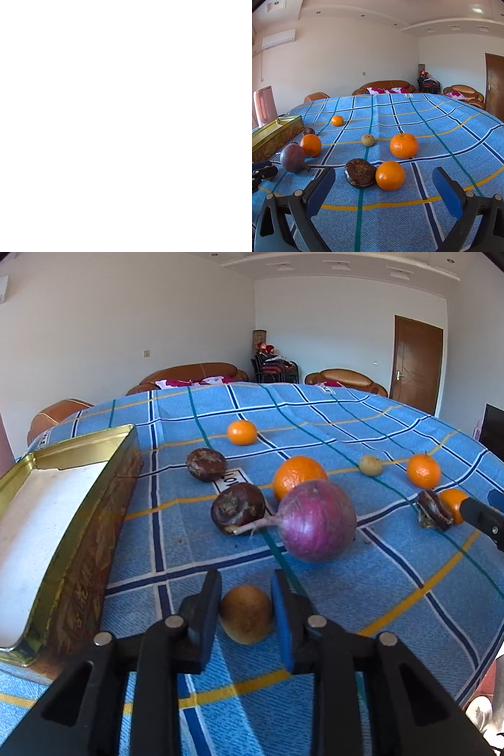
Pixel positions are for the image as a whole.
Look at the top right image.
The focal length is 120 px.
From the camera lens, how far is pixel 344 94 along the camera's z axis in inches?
107.14

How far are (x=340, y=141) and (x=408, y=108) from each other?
27.0cm

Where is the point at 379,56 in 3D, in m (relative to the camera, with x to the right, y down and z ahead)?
(0.027, -1.983, 2.981)

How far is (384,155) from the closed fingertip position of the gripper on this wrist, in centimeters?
7.4

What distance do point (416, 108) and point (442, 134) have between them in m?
0.18

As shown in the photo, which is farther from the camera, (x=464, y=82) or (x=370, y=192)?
(x=464, y=82)

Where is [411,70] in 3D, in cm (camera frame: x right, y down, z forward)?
(116.2, -201.2, 381.9)

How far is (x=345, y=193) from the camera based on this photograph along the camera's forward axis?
0.429 ft

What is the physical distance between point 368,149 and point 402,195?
12.0 centimetres

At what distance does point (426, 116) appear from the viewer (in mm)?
343

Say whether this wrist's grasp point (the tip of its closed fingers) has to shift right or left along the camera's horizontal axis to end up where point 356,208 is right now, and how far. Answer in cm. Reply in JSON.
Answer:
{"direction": "left", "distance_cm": 3.2}

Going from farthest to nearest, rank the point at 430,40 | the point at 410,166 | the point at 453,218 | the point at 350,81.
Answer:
the point at 430,40 → the point at 350,81 → the point at 410,166 → the point at 453,218

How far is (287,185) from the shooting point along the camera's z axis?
5.29 inches

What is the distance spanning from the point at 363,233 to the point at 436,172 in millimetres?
91

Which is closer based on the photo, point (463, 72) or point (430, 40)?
point (463, 72)

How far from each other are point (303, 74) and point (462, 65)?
444.5 centimetres

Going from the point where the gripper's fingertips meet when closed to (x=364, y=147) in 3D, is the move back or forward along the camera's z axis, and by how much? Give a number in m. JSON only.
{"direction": "forward", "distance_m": 0.110}

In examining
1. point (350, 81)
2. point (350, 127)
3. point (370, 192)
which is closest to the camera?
point (370, 192)

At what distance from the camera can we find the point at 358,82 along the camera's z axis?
285.5cm

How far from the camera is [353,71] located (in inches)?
105.94

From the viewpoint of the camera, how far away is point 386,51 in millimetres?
3060

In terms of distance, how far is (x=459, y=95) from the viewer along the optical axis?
259.7 centimetres

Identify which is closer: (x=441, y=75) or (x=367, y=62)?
(x=367, y=62)

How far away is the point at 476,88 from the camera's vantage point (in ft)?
8.65

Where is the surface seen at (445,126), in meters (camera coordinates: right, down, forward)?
(0.170, 0.000, 0.269)

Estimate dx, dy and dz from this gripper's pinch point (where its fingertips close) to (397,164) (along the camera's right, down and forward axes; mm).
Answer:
(17, 2, 12)

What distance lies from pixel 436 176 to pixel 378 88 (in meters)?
2.72
